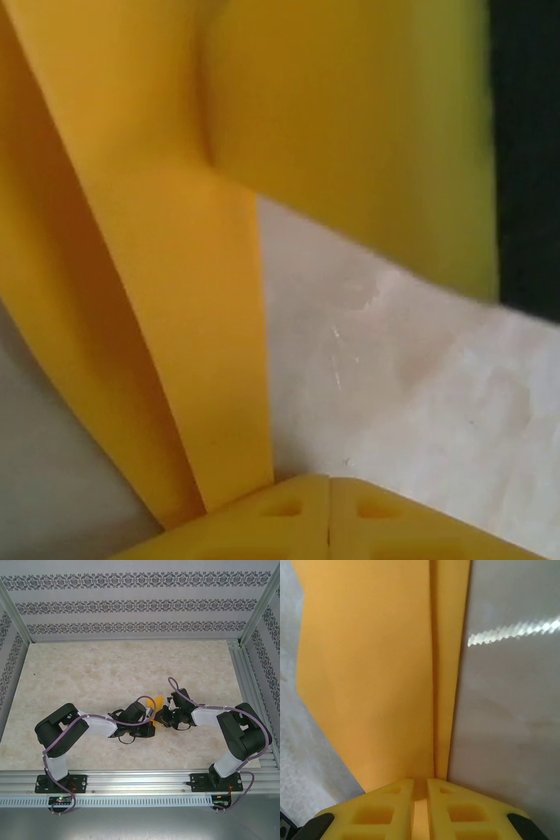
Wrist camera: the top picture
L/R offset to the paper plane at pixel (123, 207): left by 0.9 in
